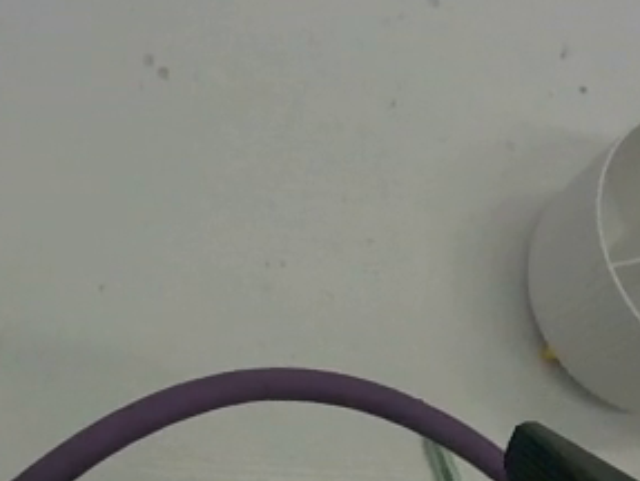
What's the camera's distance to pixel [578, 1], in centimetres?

approx. 59.6 centimetres

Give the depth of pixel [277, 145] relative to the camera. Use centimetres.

approx. 49.5 centimetres

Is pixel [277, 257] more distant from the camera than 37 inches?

no

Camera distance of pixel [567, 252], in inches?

approx. 17.0 inches

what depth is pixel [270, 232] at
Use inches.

approx. 18.6 inches

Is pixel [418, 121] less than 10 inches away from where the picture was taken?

no

